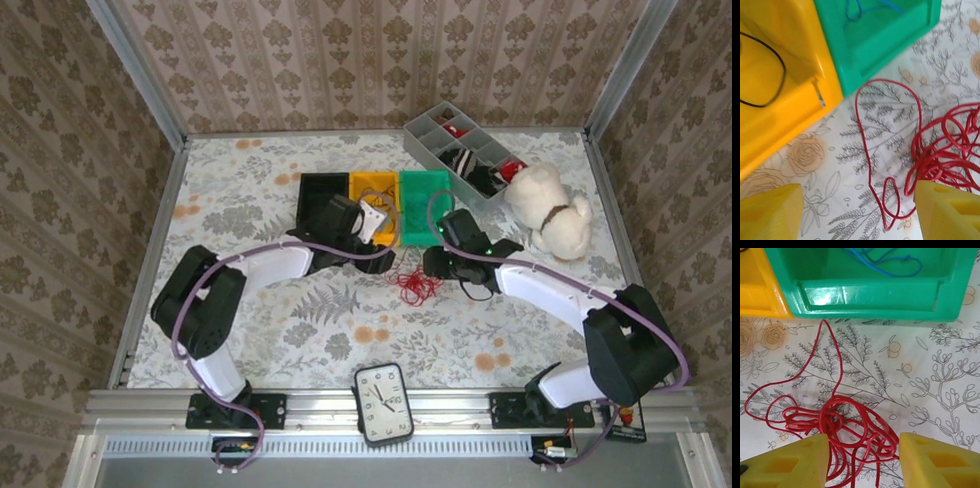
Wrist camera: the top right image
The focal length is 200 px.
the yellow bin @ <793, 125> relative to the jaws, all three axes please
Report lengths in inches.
1.5 in left, then 0.7 in up, then 1.3 in forward.
